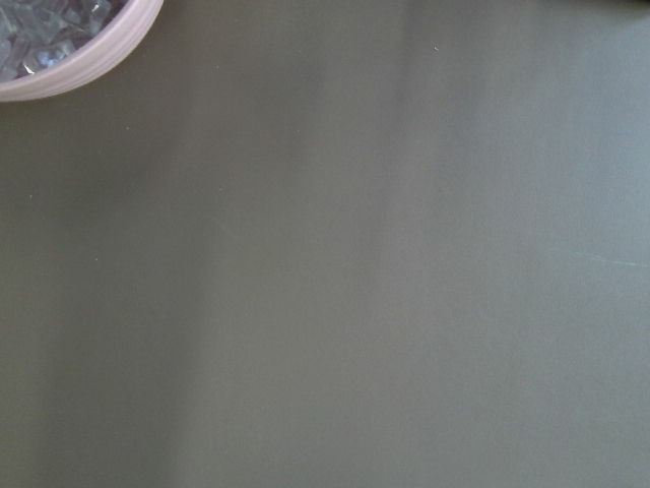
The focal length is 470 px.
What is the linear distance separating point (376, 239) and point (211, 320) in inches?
4.81

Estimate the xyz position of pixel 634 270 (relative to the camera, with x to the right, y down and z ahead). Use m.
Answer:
(0.218, 0.020, 0.332)

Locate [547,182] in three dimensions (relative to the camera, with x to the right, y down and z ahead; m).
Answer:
(0.154, -0.042, 0.325)

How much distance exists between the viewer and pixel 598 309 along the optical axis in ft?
1.084

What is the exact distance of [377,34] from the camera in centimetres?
31.4

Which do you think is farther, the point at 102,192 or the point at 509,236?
the point at 509,236

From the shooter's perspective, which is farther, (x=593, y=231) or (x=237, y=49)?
(x=593, y=231)

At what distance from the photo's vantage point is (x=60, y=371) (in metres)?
0.303

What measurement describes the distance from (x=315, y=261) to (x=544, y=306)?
16.3 centimetres

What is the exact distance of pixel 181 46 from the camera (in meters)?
0.304

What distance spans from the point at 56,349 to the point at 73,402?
0.036m

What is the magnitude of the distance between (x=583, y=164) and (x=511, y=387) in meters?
0.164

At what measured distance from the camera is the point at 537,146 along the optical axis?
0.324 meters

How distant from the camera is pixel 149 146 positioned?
304 mm

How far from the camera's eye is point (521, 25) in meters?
0.321

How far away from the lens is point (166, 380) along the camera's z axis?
309mm

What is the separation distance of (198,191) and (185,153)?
0.087ft

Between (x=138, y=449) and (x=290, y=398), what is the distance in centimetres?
10.5

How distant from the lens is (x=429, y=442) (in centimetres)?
32.3

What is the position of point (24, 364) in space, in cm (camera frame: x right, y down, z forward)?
(-19.4, 7.9, 30.1)

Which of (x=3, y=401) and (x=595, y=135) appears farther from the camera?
(x=595, y=135)
